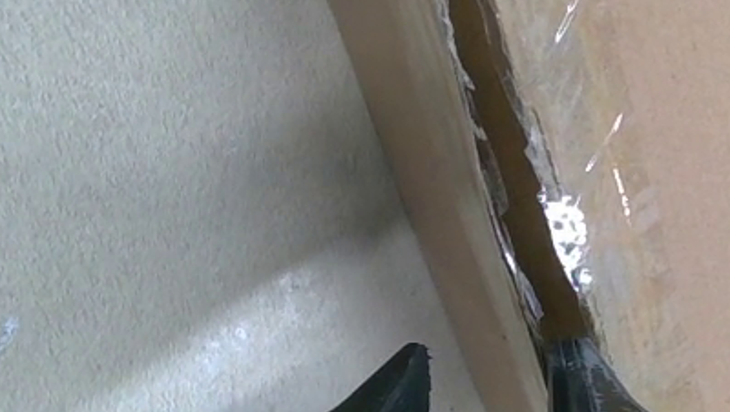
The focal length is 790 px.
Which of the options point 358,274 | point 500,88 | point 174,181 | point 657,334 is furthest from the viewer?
point 358,274

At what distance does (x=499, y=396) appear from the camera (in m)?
0.201

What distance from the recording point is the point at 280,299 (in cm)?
18.3

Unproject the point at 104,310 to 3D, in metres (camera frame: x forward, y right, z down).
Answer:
(0.166, -0.049, 0.021)

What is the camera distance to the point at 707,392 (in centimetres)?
16.4

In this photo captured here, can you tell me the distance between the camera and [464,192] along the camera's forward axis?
0.459 ft

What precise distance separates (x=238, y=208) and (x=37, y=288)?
0.129 ft

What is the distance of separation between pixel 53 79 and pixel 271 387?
0.255ft

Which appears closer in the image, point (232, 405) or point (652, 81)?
point (652, 81)

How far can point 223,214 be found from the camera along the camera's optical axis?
0.174 meters

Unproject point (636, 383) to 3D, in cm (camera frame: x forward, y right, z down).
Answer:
(14.5, 5.2, 3.5)

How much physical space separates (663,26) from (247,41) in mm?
84

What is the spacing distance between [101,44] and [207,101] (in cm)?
2.1

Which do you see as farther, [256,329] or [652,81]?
[256,329]

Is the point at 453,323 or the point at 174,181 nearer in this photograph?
the point at 174,181

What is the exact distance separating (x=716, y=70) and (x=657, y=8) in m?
0.022

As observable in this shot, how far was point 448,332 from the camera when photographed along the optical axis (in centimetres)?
20.5

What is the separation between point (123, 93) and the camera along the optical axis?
161 millimetres

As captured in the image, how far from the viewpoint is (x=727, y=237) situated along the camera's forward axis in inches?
6.20

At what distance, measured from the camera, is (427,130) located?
0.156 meters

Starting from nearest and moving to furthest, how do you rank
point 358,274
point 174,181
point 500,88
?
point 500,88
point 174,181
point 358,274

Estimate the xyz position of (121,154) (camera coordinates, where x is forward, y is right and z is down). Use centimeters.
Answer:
(16.3, -4.5, -1.0)

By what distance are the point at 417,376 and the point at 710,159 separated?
76 millimetres
